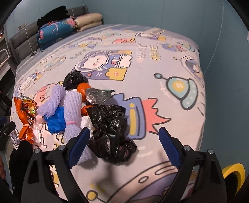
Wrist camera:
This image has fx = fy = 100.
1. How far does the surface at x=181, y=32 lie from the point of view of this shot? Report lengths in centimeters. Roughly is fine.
Close to 91 centimeters.
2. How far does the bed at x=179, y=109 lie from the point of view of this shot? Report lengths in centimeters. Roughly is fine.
Close to 22 centimeters.
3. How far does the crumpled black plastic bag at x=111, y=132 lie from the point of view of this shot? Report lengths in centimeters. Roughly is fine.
Close to 16 centimeters.
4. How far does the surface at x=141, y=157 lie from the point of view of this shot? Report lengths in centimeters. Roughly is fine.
Close to 16 centimeters.
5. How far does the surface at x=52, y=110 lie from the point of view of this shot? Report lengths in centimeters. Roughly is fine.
Close to 17 centimeters.
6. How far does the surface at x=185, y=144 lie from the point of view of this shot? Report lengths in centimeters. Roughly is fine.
Close to 17 centimeters.
